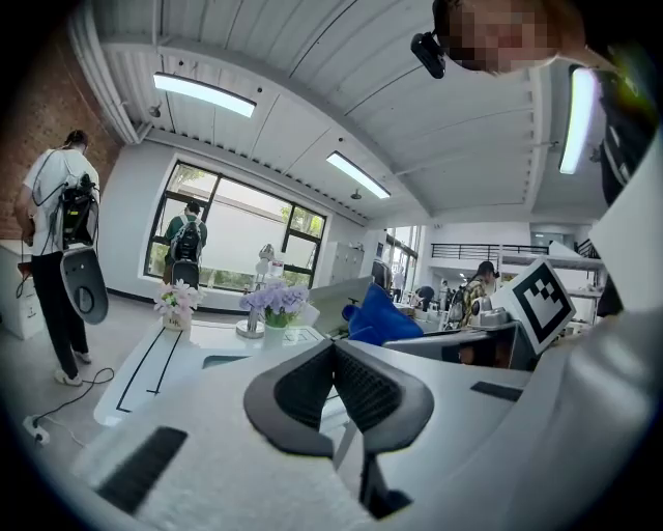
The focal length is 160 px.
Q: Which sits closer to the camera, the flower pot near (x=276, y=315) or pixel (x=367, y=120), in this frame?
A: The flower pot near (x=276, y=315) is nearer the lens.
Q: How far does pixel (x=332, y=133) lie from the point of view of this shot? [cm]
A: Depth: 166.8cm.
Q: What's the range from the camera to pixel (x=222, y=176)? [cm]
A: Somewhere near 244.7cm.
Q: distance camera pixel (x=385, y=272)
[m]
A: Looks like 4.426m.
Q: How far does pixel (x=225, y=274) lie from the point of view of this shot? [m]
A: About 2.719m.
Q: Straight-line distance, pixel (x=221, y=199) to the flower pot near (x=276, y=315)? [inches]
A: Roughly 129.0in.
